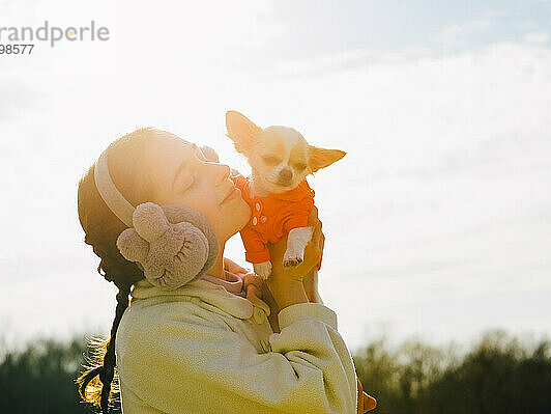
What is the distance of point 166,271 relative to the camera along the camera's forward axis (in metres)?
2.45

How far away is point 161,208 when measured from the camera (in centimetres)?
249

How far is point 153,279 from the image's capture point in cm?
247

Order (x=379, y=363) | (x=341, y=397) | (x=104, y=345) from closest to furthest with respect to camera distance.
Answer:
(x=341, y=397) → (x=104, y=345) → (x=379, y=363)

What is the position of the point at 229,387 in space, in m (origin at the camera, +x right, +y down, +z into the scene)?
(-0.12, 0.48, 2.42)

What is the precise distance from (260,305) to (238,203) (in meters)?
0.31

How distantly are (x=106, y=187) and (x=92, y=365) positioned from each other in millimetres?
738

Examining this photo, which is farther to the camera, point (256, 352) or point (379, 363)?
point (379, 363)

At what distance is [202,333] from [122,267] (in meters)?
0.35

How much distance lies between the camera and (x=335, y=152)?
3150mm

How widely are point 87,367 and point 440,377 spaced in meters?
6.32

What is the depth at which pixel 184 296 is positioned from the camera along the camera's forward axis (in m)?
2.58

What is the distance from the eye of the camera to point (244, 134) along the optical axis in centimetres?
311

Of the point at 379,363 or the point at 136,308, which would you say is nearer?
the point at 136,308

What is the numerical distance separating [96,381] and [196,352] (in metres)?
0.71

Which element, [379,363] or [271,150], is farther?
[379,363]

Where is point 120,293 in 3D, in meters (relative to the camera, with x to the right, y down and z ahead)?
(-0.47, 0.26, 2.78)

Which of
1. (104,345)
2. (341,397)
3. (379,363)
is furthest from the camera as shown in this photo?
(379,363)

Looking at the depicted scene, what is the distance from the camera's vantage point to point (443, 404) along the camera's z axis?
354 inches

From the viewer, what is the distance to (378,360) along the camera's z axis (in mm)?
8726

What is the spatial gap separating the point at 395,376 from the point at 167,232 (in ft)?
21.8

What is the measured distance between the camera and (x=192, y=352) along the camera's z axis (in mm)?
2456

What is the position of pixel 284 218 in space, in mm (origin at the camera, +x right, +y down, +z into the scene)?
(29, 37, 2973)
